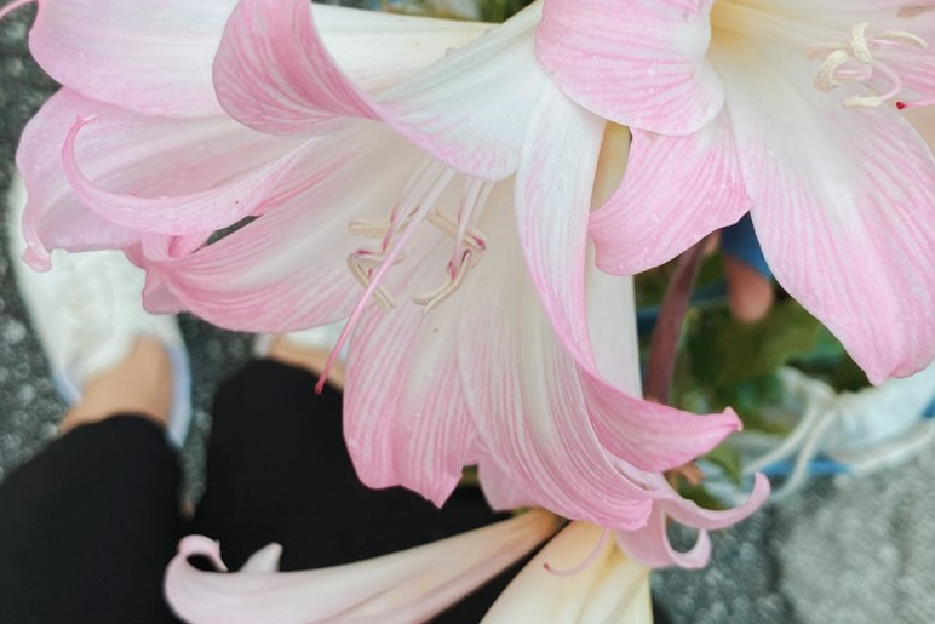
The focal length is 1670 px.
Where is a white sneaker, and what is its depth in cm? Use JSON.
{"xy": [91, 315], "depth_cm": 81.9}
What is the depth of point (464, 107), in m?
0.31
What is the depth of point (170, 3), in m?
0.32
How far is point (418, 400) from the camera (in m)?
0.35
